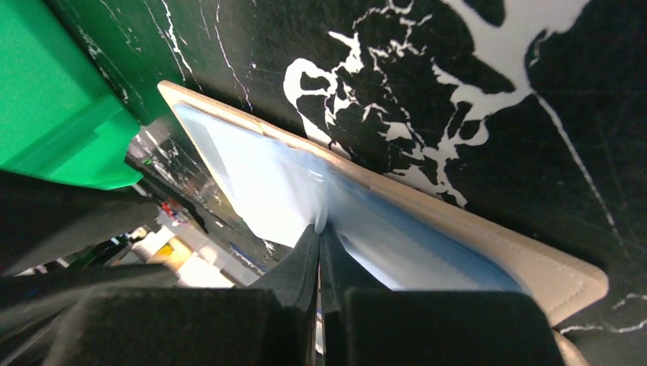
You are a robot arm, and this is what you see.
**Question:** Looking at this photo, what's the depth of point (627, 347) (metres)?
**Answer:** 0.09

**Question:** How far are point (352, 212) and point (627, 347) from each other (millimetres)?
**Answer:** 81

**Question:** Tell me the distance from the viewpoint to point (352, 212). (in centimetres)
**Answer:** 11

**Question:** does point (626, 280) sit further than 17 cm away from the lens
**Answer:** No

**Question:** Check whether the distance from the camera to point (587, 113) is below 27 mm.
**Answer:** No

